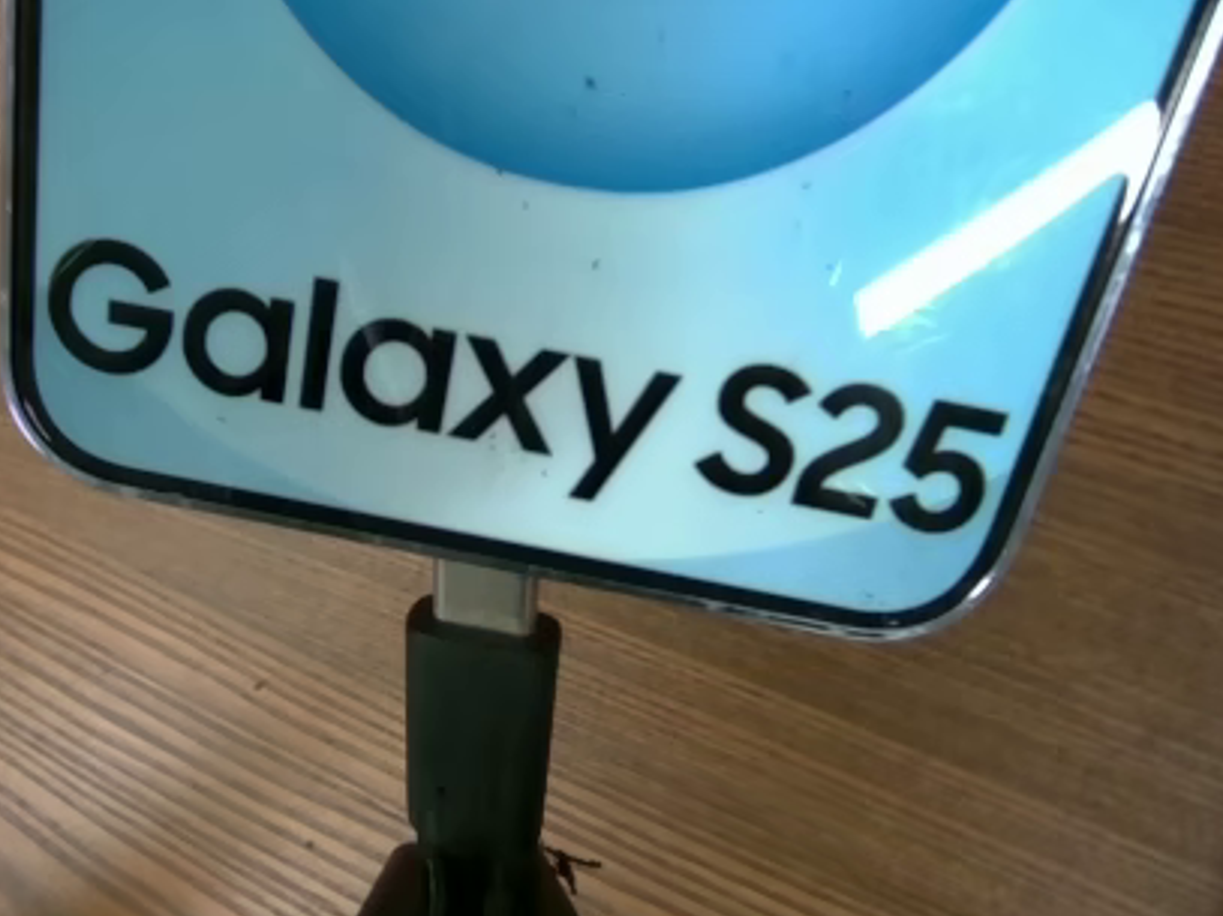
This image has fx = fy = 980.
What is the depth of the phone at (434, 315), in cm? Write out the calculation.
Physical size ≈ 6.8 cm
Edge pixels: (10, 315), (1110, 315)
Size in pixels = 1110 − 10 = 1100 px
Depth = focal length × physical size / size in pixels = 980 × 6.8 / 1100 = 6.1 cm
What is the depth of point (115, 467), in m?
0.07
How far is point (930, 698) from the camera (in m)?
0.24
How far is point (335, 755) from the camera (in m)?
0.31
